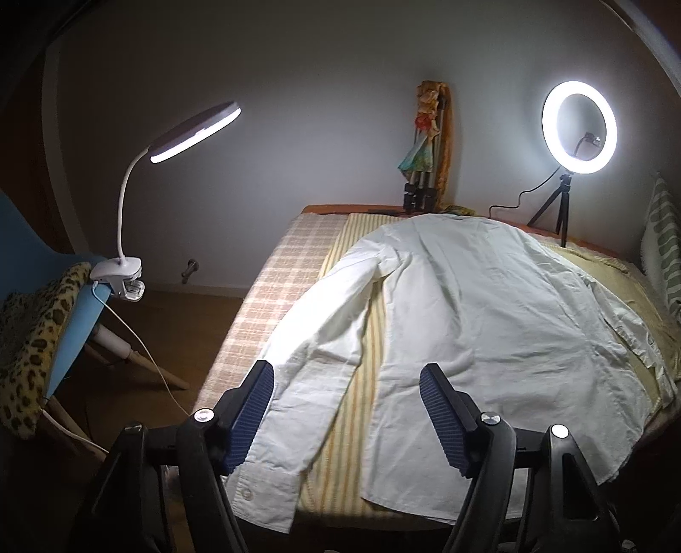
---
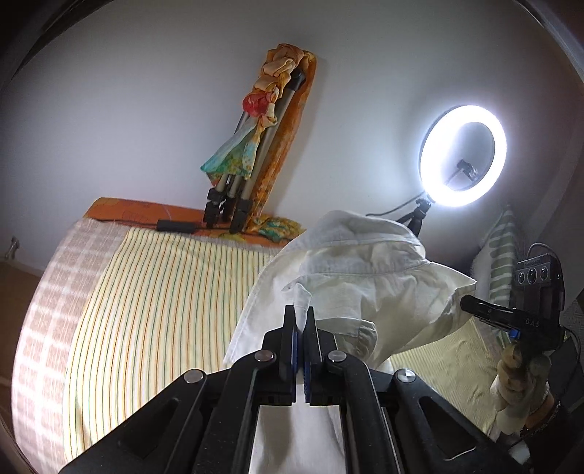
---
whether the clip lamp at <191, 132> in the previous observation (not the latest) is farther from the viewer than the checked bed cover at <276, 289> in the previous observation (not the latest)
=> no
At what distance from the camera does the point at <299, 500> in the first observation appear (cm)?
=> Its depth is about 16.9 centimetres.
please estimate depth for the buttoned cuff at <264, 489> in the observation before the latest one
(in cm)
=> The buttoned cuff at <264, 489> in the observation before the latest one sits about 17.4 centimetres away.
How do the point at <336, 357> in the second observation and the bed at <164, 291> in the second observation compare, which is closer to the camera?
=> The point at <336, 357> in the second observation, by the look of it.
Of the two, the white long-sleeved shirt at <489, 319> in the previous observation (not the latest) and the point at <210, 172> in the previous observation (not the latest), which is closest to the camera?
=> The white long-sleeved shirt at <489, 319> in the previous observation (not the latest), I think.
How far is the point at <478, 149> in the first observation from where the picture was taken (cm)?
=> About 50.8 centimetres.
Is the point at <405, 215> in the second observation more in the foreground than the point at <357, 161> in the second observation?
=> no
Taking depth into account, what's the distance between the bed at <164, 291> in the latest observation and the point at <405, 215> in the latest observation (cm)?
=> Roughly 52.5 centimetres.
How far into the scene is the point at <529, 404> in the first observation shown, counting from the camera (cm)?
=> Roughly 21.2 centimetres.
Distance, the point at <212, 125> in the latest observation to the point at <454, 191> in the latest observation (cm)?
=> That's roughly 53.2 centimetres.
